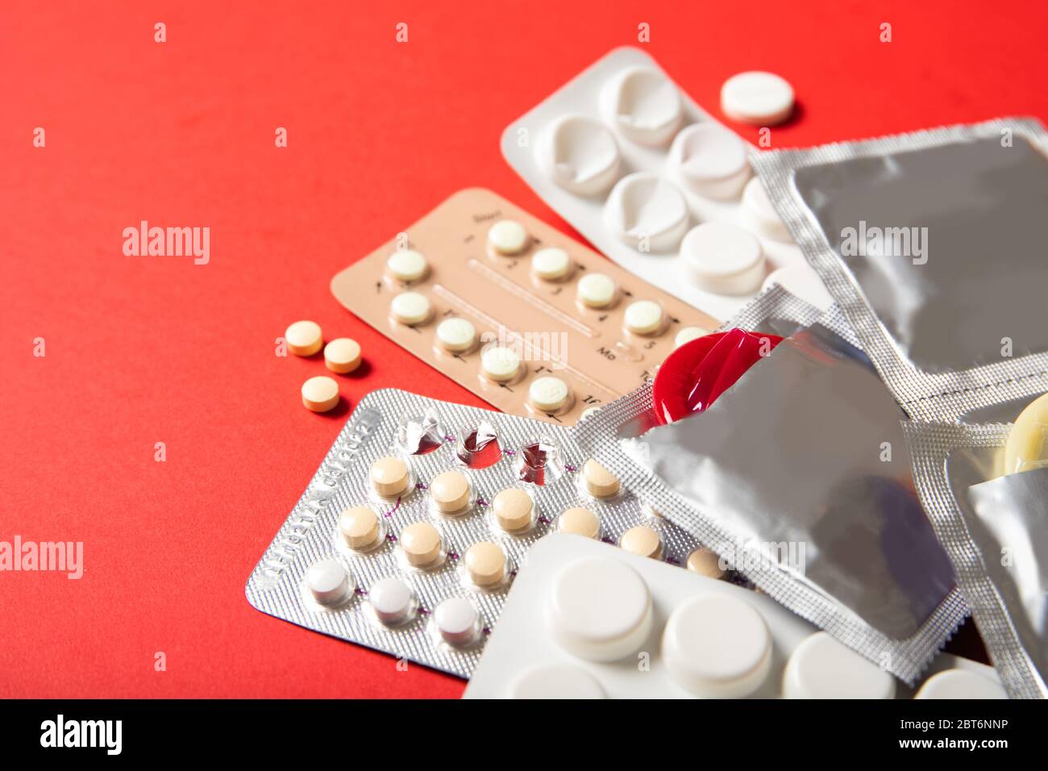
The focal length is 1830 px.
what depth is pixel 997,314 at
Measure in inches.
10.4
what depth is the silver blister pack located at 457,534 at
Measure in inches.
10.0
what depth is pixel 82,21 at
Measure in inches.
14.4
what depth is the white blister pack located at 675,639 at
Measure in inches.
8.9
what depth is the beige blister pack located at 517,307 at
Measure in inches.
11.6
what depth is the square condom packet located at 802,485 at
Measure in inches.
9.4
